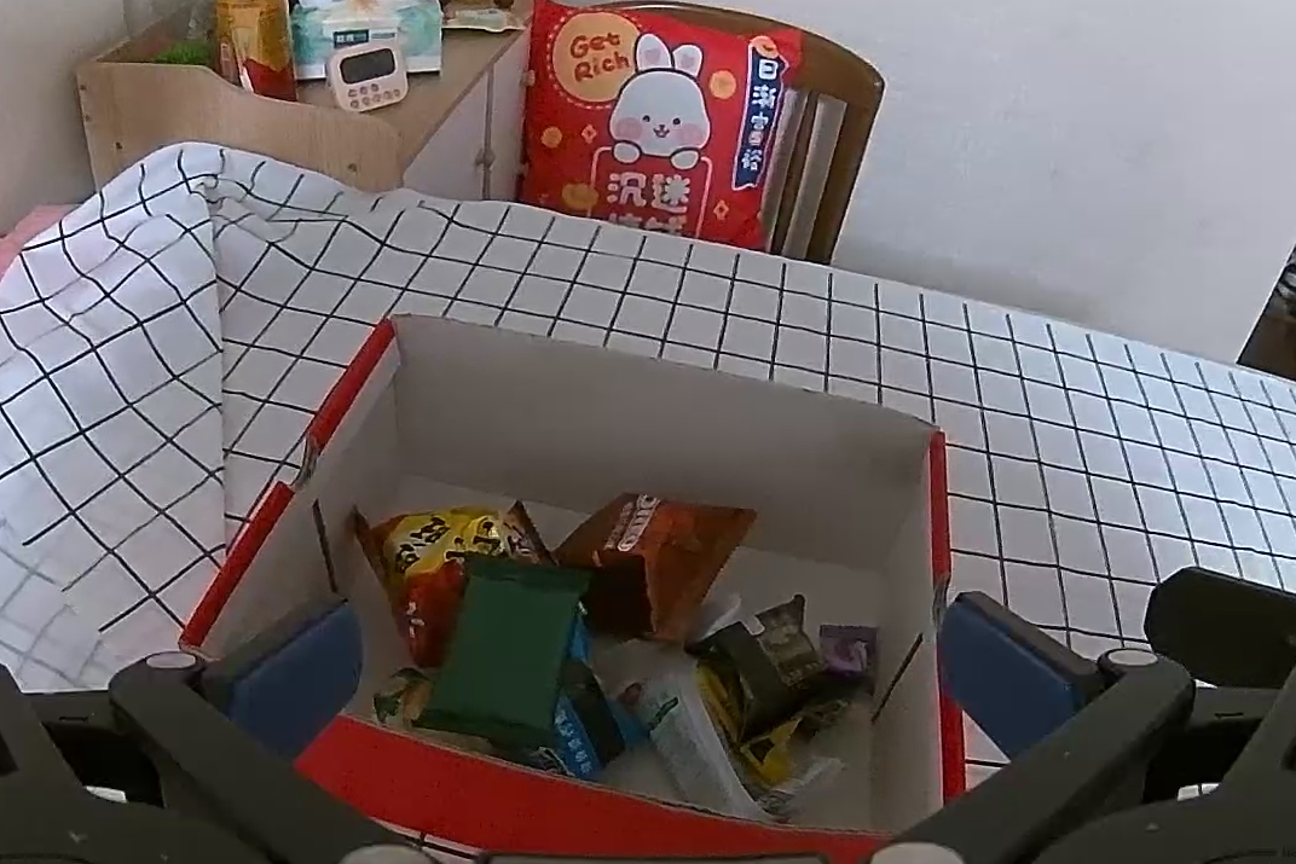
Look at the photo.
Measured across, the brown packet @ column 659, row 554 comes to 7.3 cm.
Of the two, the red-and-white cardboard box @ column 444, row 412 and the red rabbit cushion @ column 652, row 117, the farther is the red rabbit cushion.
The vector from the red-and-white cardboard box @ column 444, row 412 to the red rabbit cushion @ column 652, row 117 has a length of 75.1 cm.
